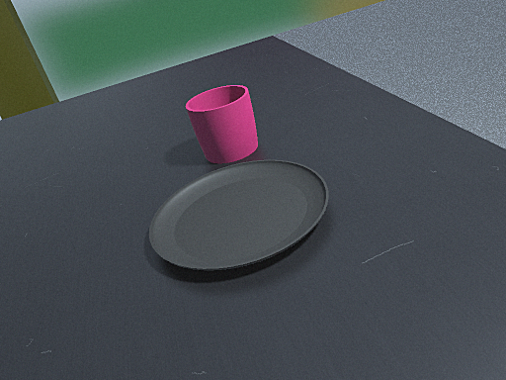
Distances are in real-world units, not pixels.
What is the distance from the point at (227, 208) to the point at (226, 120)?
About 0.091 m
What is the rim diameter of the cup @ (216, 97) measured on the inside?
About 0.055 m
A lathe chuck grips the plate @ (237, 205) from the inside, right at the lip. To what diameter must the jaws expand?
About 0.133 m
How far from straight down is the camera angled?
About 60 degrees
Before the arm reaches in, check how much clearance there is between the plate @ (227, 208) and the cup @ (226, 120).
About 0.027 m
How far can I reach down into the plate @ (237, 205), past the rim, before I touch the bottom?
About 0.008 m
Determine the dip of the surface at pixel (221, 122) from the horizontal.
About 89 degrees
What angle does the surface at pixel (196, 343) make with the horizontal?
About 0 degrees
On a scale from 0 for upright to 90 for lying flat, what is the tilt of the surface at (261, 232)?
About 90 degrees
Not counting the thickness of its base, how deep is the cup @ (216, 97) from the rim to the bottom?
About 0.051 m
